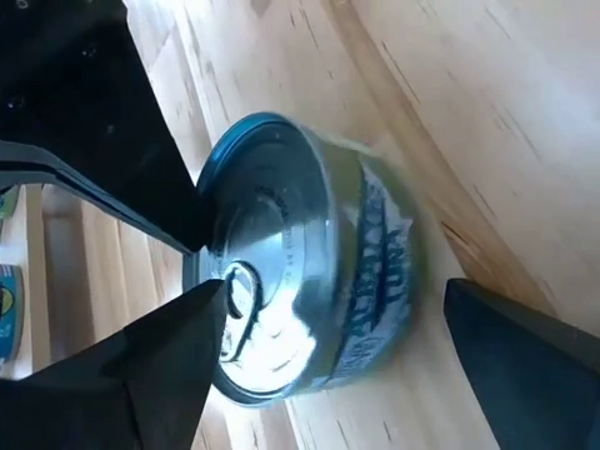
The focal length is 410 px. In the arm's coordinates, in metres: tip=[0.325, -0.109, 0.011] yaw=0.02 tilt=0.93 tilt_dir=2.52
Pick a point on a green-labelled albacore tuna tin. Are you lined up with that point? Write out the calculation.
Green-labelled albacore tuna tin: pixel (310, 250)
Spot straight below the gripper: (341, 298)
Gap right in the picture ≈ -0.002 m
Gap up in the picture ≈ 0.013 m
Picture right, in the arm's axes = (cos(yaw), sin(yaw)) = (cos(0.02), sin(0.02)) = (1.000, 0.020)
Picture up, in the arm's axes = (-sin(yaw), cos(yaw)) = (-0.020, 1.000)
Move = gap right · picture right + gap up · picture up = -0.002 · (1.000, 0.020) + 0.013 · (-0.020, 1.000) = (-0.002, 0.013) m
Goal = tip + move = (0.325, -0.109) + (-0.002, 0.013) = (0.323, -0.096) m
Length of the move = √((-0.002)² + 0.013²) = 0.013 m
Lined up (within 0.02 m)? 0.013 < 0.02, so yes
